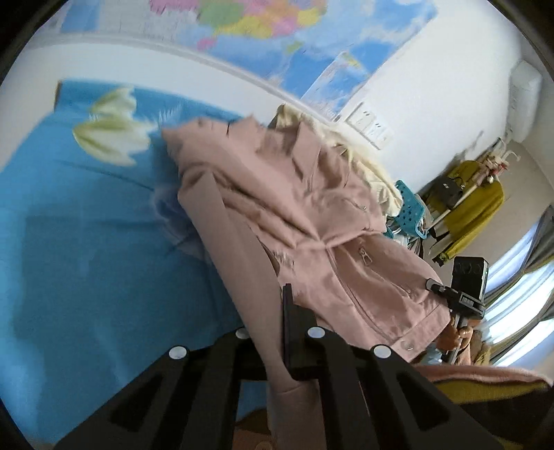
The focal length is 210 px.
Q1. What's the depth of point [306, 382] in this frame? In m, please.
A1. 0.065 m

Q2. I'd like the distance from the camera to point [121, 159]. In m, please.
A2. 0.221 m

Q3. please estimate depth for point [211, 274]
In m, please.
A3. 0.210 m

Q4. Would point [437, 261] be more than 0.51 m from the camera in this shot? Return a boolean.
A4. True

